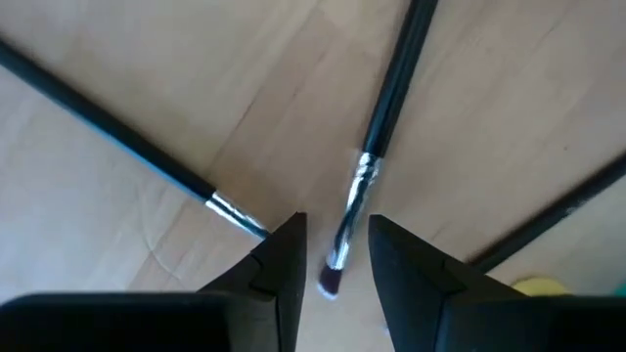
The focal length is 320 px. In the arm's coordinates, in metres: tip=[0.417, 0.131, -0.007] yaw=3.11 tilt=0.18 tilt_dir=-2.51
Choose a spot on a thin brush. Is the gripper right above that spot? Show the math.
Thin brush: at (392, 93)
Going straight down, the gripper lands at: (341, 225)
Error right in the picture ~ 0.014 m
Error up in the picture ~ 0.045 m
Picture right, in the arm's axes = (cos(yaw), sin(yaw)) = (cos(3.11), sin(3.11)) = (-1.000, 0.032)
Picture up, in the arm's axes = (-sin(yaw), cos(yaw)) = (-0.032, -1.000)
Move = error right * picture right + error up * picture up = 0.014 * (-1.000, 0.032) + 0.045 * (-0.032, -1.000) = (-0.015, -0.045) m
Target = tip + move = (0.417, 0.131) + (-0.015, -0.045) = (0.402, 0.086) m
Length of the move = sqrt((-0.015)**2 + (-0.045)**2) = 0.047 m
Lined up (within 0.02 m)? 0.047 >= 0.02, so no
